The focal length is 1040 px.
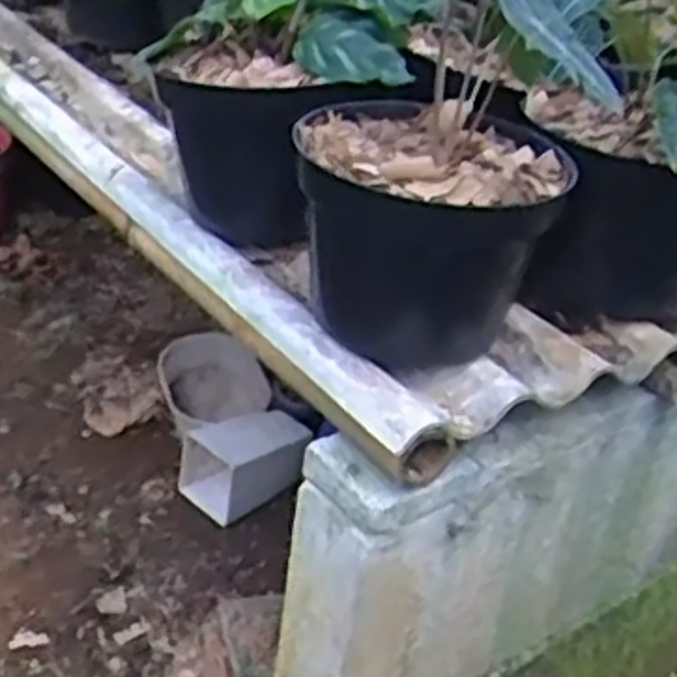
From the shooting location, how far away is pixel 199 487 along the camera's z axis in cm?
119.2

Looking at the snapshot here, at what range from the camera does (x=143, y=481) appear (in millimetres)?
1226

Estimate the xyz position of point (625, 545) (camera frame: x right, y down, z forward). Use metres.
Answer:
(0.236, 0.170, 0.863)

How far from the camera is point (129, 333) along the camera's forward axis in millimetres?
1536

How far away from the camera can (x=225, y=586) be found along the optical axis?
43.06 inches

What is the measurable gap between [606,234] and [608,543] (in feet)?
0.87

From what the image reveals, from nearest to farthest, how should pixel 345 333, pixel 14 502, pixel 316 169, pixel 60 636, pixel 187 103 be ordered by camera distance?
pixel 316 169 → pixel 345 333 → pixel 187 103 → pixel 60 636 → pixel 14 502

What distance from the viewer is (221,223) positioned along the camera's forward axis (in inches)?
32.38

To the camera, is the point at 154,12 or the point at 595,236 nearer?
the point at 595,236

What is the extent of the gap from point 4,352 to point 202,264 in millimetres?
750

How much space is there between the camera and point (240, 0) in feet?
2.54

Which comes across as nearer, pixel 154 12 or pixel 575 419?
pixel 575 419

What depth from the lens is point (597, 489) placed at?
0.80 meters

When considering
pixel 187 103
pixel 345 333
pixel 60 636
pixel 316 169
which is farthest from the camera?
pixel 60 636

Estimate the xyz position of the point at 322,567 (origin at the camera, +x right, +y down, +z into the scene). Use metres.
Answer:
(-0.010, 0.148, 0.674)

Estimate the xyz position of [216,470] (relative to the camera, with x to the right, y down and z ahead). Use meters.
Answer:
(-0.137, 0.148, 1.169)

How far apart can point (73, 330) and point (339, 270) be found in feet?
2.99

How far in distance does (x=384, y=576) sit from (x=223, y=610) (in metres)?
0.42

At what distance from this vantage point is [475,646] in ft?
2.57

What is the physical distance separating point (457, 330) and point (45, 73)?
0.67 m

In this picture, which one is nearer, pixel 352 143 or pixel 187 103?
pixel 352 143

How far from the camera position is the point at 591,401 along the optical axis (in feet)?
2.39

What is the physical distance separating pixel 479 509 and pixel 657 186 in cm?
24.8
